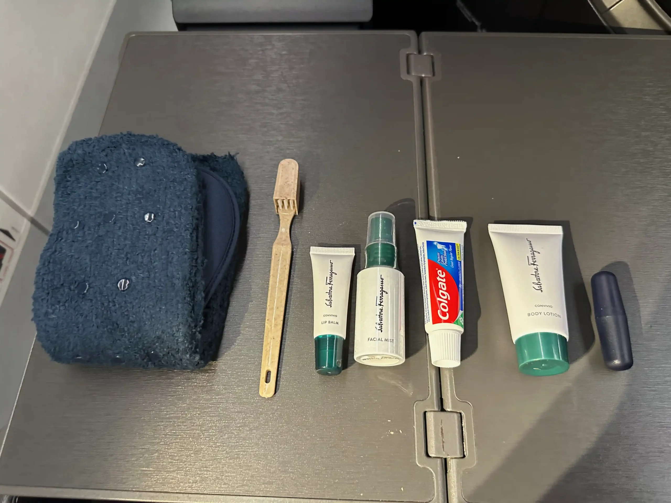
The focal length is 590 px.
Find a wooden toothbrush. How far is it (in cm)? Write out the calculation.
Position in the image: (278, 273)
Edges: (266, 396), (290, 159)
Apparent size = √((290 - 266)² + (396 - 159)²) = 238 px
Real size ≈ 15.5 cm
Distance = focal length · real size / apparent size = 590 · 15.5 / 238 = 38.4 cm
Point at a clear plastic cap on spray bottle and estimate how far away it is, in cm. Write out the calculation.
Position in the image: (381, 240)
Edges: (380, 265), (382, 211)
Apparent size = √((382 - 380)² + (265 - 211)²) = 54 px
Real size ≈ 3.4 cm
Distance = focal length · real size / apparent size = 590 · 3.4 / 54 = 37.1 cm
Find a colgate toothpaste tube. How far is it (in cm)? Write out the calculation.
Position in the image: (442, 287)
Edges: (438, 221), (446, 366)
Apparent size = √((446 - 438)² + (366 - 221)²) = 145 px
Real size ≈ 8.9 cm
Distance = focal length · real size / apparent size = 590 · 8.9 / 145 = 36.2 cm
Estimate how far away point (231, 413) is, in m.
0.352
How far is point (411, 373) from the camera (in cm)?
35.8
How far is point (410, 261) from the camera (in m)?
0.389
